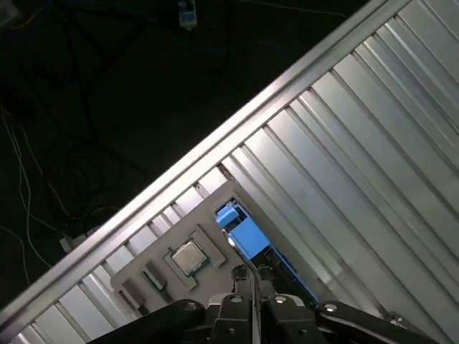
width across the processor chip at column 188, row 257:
0.033m
